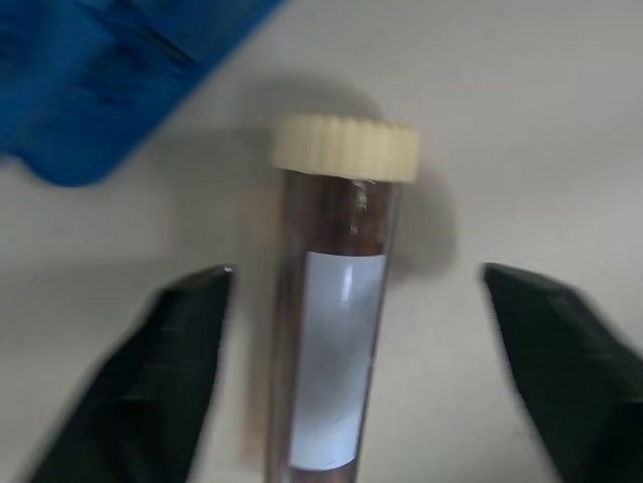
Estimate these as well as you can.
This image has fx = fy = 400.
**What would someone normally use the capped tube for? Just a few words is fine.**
Holding and storing small samples

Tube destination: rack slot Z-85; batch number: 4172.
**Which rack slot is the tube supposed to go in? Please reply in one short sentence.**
The tube should go in rack slot Z-85.

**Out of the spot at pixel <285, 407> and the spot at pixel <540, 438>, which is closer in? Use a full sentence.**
Looking at the spot at pixel <285, 407> and the spot at pixel <540, 438>, what sits nearer the lens is the spot at pixel <540, 438>.

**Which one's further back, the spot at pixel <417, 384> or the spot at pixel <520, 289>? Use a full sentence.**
From the camera's viewpoint, the farther of the spot at pixel <417, 384> and the spot at pixel <520, 289> is the spot at pixel <417, 384>.

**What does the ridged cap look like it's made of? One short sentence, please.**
The cap looks like it is made of plastic.

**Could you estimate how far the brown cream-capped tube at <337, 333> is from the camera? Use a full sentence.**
The brown cream-capped tube at <337, 333> is at a depth of 0.095m.

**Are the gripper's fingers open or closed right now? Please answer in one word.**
Open

